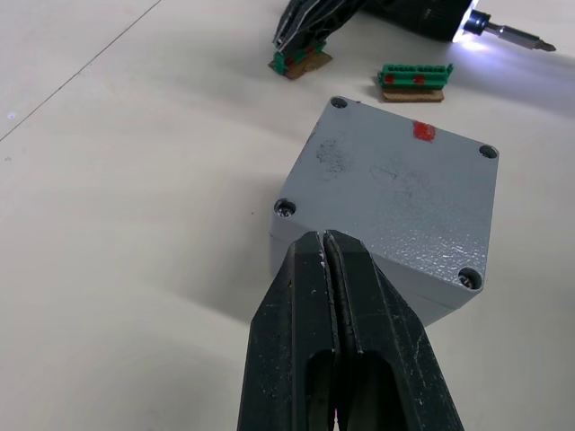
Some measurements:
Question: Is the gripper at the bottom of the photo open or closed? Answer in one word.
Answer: Closed

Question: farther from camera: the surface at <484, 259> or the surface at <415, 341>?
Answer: For the surface at <484, 259> versus the surface at <415, 341>, the deeper object is the surface at <484, 259>.

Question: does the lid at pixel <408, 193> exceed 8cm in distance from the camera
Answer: yes

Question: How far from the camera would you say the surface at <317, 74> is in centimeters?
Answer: The depth of the surface at <317, 74> is 24.4cm.

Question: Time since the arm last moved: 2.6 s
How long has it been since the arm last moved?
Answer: It has been 2.6 seconds since the arm last moved.

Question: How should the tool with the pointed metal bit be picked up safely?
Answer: Grasp it by its body and keep clear of the pointed metal bit.

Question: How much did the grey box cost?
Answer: Can't tell from the photo.

